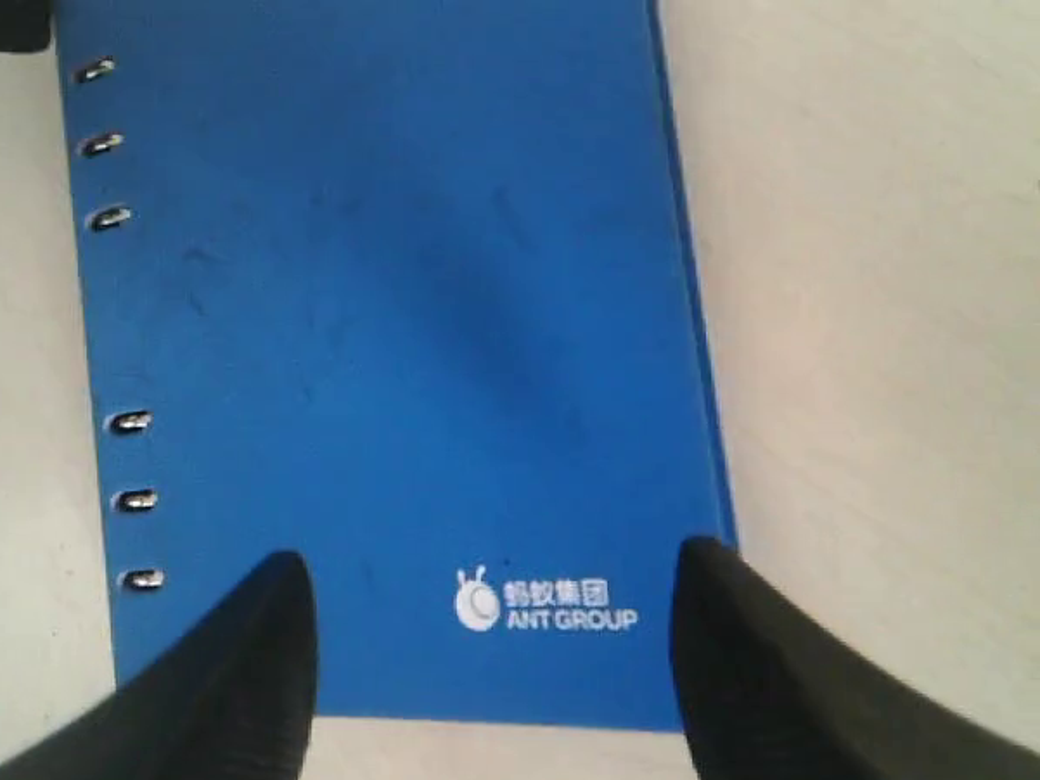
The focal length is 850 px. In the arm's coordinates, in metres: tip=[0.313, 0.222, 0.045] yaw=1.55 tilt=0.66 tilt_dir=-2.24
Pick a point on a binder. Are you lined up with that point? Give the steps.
Binder: at (383, 346)
Spot straight below the gripper: (583, 564)
Offset right in the image ≈ -0.045 m
Offset up in the image ≈ 0.039 m
Image right, in the arm's axes = (cos(yaw), sin(yaw)) = (cos(1.55), sin(1.55)) = (0.021, 1.000)
Image up, in the arm's axes = (-sin(yaw), cos(yaw)) = (-1.000, 0.021)
Move = offset right × image right + offset up × image up = -0.045 × (0.021, 1.000) + 0.039 × (-1.000, 0.021) = (-0.040, -0.044) m
Goal = tip + move = (0.313, 0.222) + (-0.040, -0.044) = (0.273, 0.178) m
Distance to move = √((-0.040)² + (-0.044)²) = 0.059 m
Lined up (within 0.02 m)? 0.059 ≥ 0.02, so no
